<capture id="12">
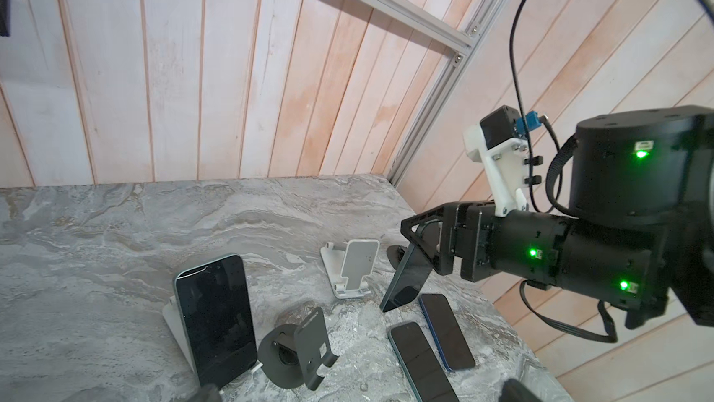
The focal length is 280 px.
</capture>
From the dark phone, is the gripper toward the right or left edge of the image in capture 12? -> Right.
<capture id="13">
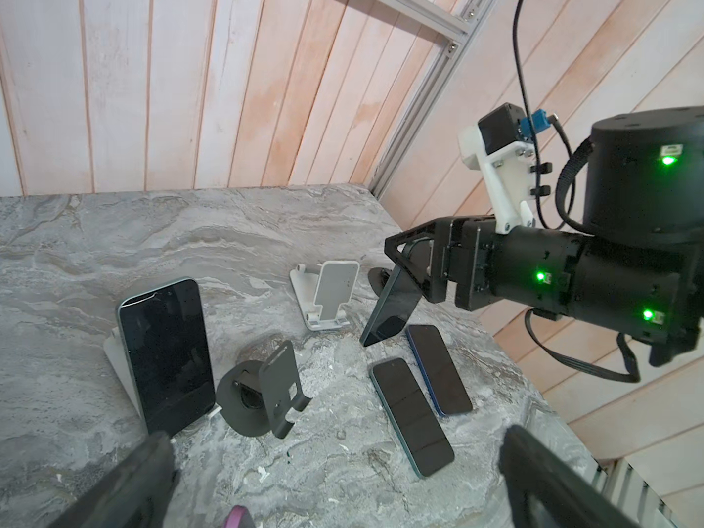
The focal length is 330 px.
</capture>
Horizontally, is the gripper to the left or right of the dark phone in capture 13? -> Right.
